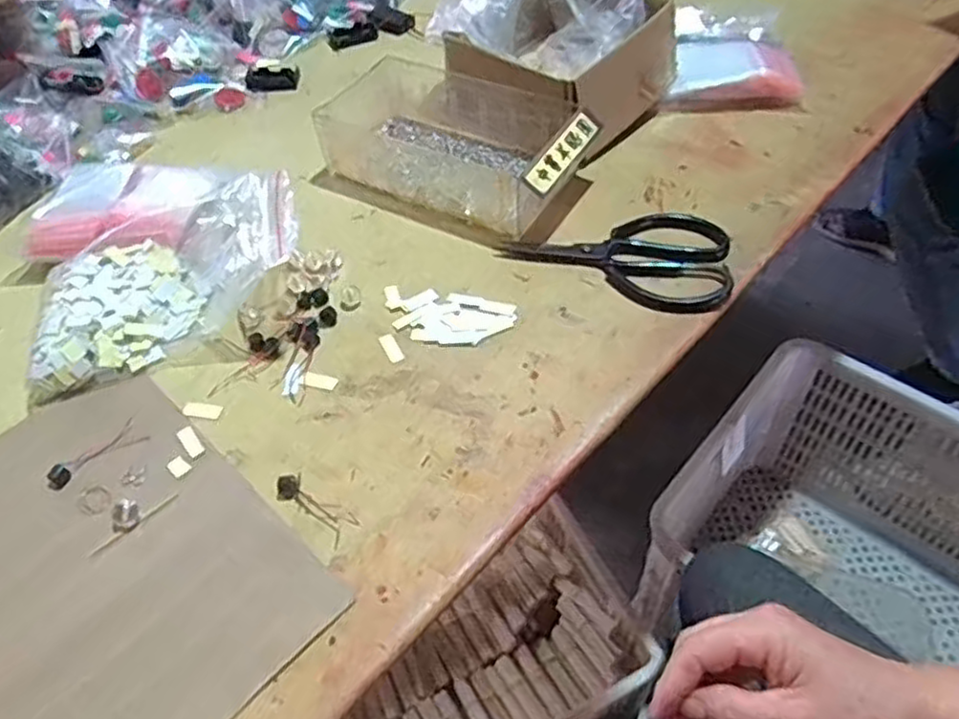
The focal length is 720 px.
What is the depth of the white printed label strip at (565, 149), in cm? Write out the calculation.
Endpoints: (593, 121), (531, 190)
Physical size ≈ 7.9 cm
Size in the image = √((593 − 531)² + (190 − 121)²) = 93 px
Depth = focal length × physical size ÷ size in the image = 720 × 7.9 ÷ 93 = 61.2 cm
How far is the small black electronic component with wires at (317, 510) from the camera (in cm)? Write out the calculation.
Endpoints: (276, 479), (342, 532)
Physical size ≈ 5.3 cm
Size in the image = √((342 − 276)² + (532 − 479)²) = 85 px
Depth = focal length × physical size ÷ size in the image = 720 × 5.3 ÷ 85 = 44.9 cm
